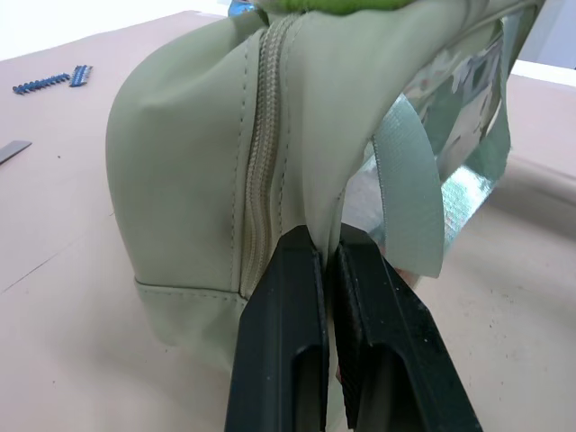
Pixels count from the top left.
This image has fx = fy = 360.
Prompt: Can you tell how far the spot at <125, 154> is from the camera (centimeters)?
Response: ~10.8 centimeters

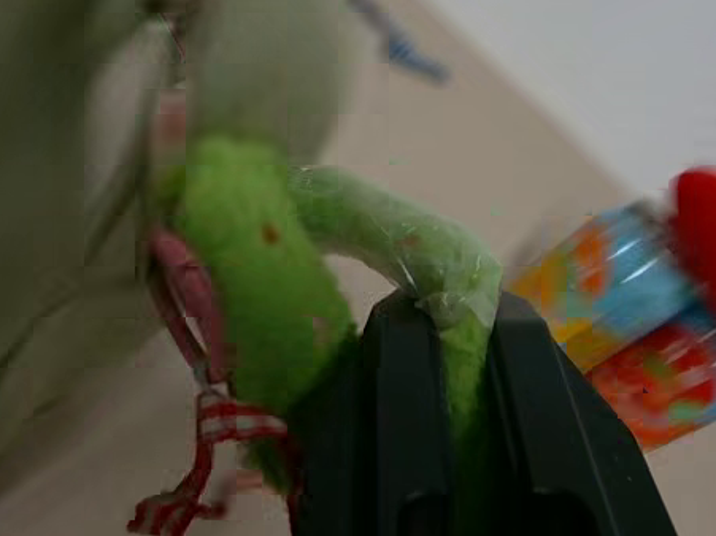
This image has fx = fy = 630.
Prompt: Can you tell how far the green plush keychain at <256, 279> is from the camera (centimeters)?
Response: ~8.4 centimeters

